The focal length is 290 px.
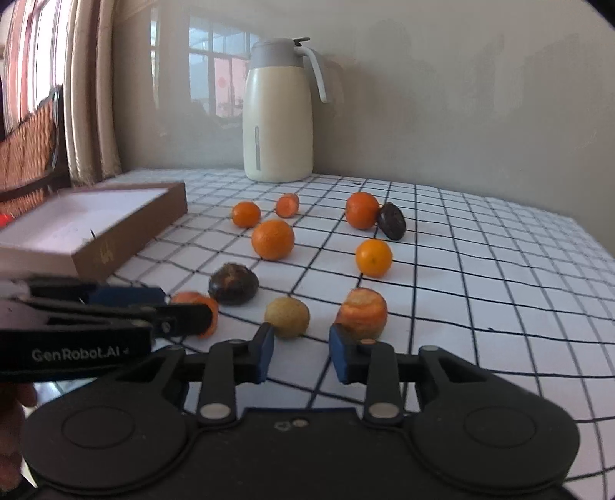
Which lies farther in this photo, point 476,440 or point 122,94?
point 122,94

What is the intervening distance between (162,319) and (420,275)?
21.4 centimetres

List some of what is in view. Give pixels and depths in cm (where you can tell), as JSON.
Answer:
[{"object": "yellow fruit", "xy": [287, 316], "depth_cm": 15.7}, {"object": "wooden chair", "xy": [27, 146]}]

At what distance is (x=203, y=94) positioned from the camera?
599 millimetres

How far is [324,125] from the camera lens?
547 millimetres

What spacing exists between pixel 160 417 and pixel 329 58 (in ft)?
2.04

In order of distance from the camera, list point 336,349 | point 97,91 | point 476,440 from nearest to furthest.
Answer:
point 476,440, point 336,349, point 97,91

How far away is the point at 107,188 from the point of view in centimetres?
39.7

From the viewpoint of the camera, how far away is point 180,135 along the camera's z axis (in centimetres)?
67.4

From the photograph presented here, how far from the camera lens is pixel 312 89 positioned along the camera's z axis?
508 mm

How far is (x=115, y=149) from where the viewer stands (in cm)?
73.0

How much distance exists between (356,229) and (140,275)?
0.25 metres

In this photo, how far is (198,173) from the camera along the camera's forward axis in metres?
0.62

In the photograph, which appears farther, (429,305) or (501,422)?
(429,305)

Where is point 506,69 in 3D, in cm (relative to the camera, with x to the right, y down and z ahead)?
(39.6, -37.6, 35.0)

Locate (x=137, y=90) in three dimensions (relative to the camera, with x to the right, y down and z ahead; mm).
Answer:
(-503, -524, 650)

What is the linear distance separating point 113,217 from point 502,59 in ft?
2.50

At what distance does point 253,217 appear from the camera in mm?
334
